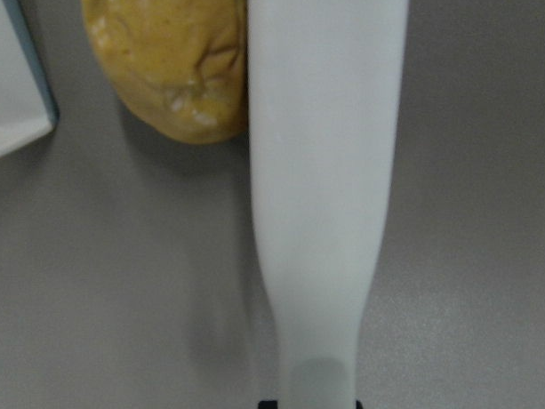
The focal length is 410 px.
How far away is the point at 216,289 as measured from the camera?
19.2 cm

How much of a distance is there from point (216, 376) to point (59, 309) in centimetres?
8.2

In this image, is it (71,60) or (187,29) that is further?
(71,60)

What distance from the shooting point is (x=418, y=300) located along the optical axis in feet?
0.63

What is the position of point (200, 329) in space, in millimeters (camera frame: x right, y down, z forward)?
(-34, 60, 197)

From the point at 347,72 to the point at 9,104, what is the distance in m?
0.14

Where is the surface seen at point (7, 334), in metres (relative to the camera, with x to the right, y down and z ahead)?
(-0.129, 0.063, 0.200)

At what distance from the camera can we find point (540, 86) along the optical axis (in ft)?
0.54

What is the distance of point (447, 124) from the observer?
170mm

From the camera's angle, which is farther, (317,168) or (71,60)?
(71,60)

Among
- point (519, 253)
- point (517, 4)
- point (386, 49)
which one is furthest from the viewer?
point (519, 253)

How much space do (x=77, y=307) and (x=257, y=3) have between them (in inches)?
6.37

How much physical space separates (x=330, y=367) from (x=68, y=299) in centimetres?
13.5

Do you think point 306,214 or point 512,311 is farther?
point 512,311

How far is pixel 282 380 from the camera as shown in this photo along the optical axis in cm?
12.5

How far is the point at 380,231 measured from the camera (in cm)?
11.7

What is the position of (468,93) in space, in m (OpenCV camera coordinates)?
(0.079, -0.045, 0.166)

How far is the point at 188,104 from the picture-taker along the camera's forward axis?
124 mm

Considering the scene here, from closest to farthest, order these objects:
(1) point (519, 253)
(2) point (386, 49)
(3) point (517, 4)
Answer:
(2) point (386, 49), (3) point (517, 4), (1) point (519, 253)

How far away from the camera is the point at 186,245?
0.19 m

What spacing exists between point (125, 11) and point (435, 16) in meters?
0.11

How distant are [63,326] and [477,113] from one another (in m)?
0.21

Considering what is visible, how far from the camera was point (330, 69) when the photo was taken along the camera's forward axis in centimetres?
9.9
